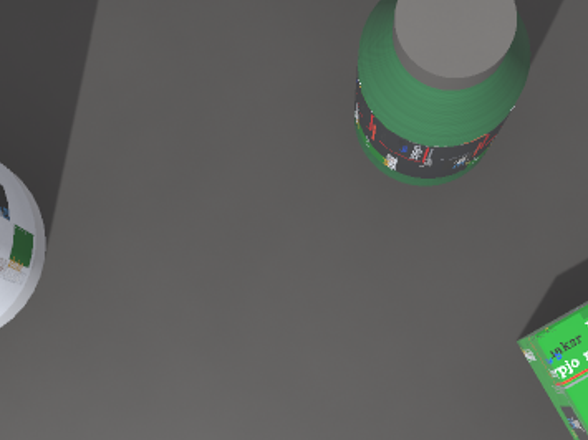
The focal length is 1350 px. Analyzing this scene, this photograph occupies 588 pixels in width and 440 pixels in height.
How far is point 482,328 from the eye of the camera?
436 mm

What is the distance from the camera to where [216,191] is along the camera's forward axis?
44.5 cm

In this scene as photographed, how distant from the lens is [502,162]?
1.454 feet

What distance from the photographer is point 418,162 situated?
403 millimetres

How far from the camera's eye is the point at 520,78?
36.3 cm

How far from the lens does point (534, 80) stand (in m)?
0.447

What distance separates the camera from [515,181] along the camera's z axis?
0.442 metres
